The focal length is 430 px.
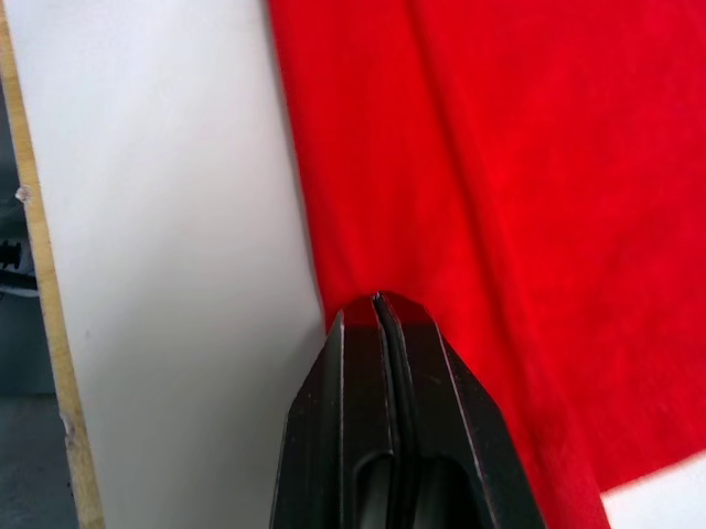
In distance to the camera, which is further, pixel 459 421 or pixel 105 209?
pixel 105 209

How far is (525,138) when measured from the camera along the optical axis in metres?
0.107

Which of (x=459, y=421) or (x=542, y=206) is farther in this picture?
(x=542, y=206)

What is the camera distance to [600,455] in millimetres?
88

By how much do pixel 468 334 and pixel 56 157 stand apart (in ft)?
0.346

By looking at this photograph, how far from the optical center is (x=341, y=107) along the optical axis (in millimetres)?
107

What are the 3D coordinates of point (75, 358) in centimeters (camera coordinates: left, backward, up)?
(5.8, -9.0, -2.0)

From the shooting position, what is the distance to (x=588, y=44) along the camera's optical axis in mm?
113

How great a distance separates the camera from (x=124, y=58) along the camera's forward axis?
111 millimetres

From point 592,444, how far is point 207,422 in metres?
0.081

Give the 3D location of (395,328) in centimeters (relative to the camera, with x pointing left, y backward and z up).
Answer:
(-0.7, -7.8, -1.2)

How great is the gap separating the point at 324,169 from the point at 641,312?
0.261ft

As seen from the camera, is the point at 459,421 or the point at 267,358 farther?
the point at 267,358

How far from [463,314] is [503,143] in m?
0.044

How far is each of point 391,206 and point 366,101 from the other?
1.09 inches

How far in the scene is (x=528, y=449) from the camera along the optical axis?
8.7cm

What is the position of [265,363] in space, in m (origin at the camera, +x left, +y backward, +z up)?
(0.020, -0.096, -0.022)

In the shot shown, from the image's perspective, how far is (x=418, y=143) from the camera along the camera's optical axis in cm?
10.4

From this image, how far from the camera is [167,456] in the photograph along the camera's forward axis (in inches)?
3.54

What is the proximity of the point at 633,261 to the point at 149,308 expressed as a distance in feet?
0.370

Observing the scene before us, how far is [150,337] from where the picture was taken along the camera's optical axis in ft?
0.319
